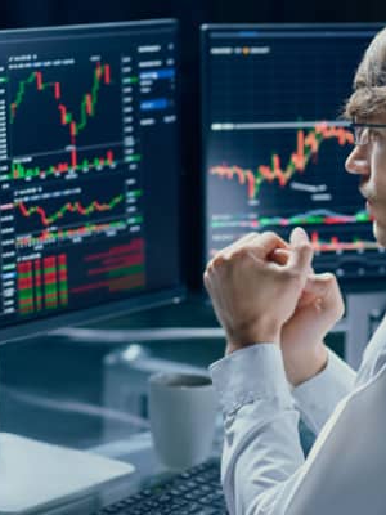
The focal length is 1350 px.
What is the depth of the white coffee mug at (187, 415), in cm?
178.5
